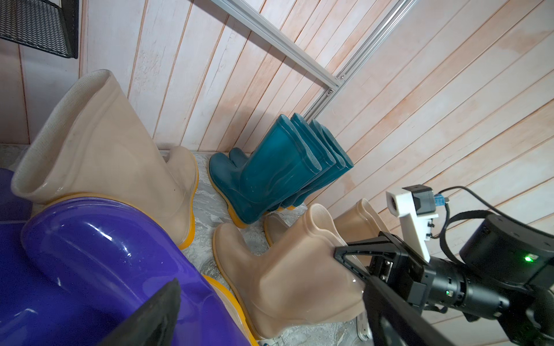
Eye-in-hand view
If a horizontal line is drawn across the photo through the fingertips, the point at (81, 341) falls below it.
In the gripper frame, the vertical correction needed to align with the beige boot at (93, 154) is 0.9 inches up.
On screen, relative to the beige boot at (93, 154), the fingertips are lower.
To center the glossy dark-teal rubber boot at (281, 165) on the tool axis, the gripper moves 0.9 inches to the right and 3.5 inches down.
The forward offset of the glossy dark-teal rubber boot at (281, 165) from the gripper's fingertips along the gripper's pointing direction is 13.6 inches.
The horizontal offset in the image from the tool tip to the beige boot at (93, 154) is 6.8 inches to the left.
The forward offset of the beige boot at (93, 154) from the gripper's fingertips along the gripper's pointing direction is 4.4 inches.
